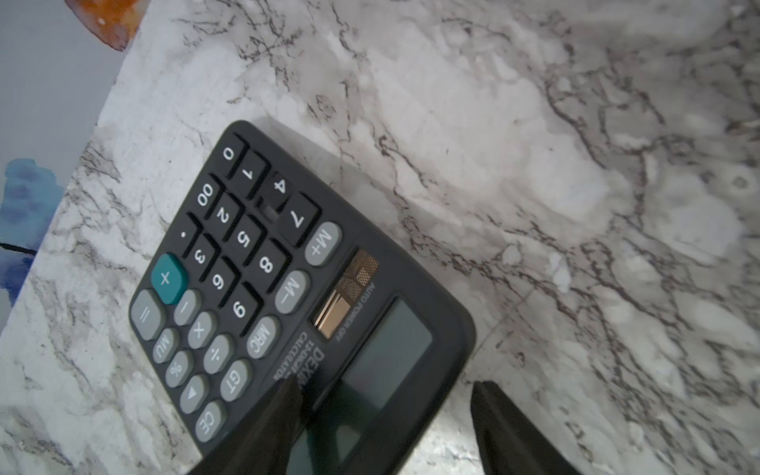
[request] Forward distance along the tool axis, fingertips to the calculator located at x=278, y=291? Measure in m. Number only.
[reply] 0.019
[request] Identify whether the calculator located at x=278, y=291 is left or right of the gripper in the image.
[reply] left
